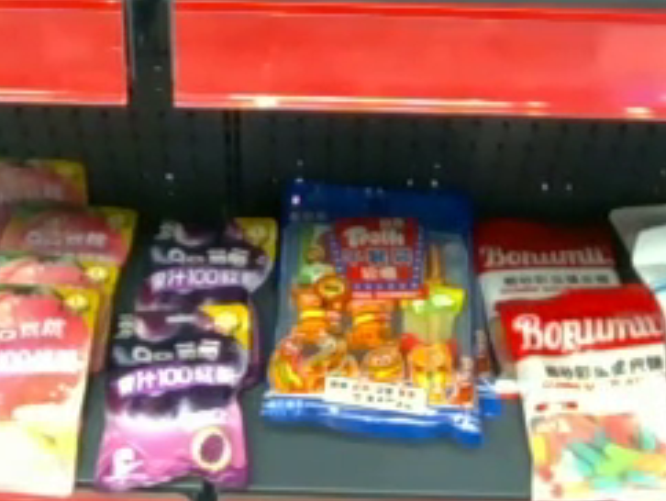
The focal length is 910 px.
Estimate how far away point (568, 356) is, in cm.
68.1
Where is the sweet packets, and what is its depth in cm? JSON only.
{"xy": [342, 315], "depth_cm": 70.8}
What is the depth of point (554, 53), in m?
0.342
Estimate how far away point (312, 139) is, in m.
0.779
